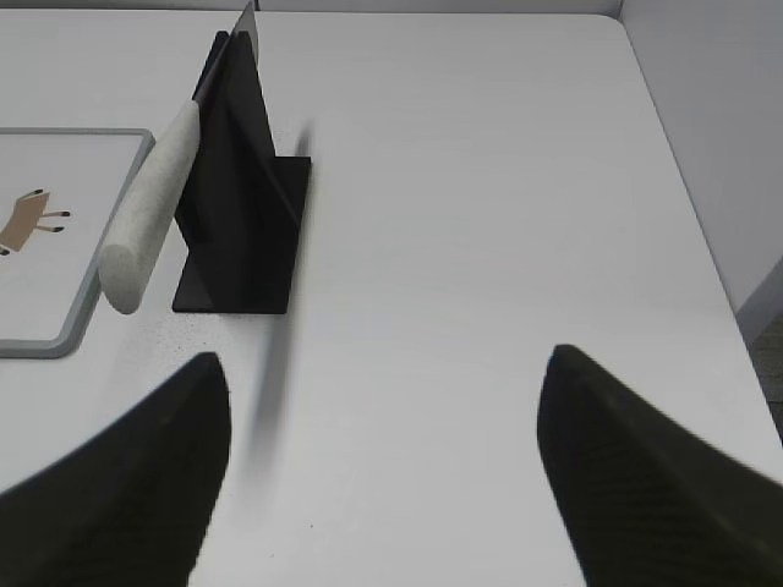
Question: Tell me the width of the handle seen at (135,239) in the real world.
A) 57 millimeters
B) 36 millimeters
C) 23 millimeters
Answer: C) 23 millimeters

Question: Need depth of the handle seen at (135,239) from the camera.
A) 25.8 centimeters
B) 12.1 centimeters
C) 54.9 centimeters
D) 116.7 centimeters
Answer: A) 25.8 centimeters

